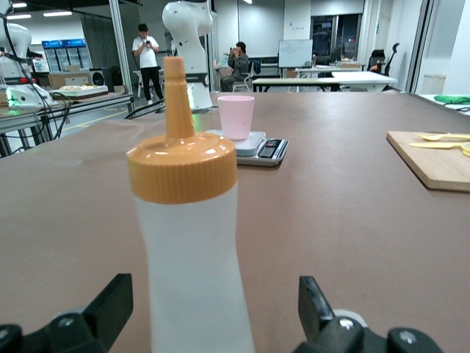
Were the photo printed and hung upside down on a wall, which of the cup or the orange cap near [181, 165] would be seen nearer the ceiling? The orange cap.
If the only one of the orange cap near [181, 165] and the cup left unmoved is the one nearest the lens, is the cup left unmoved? No.
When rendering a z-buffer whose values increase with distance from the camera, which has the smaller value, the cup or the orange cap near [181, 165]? The orange cap.
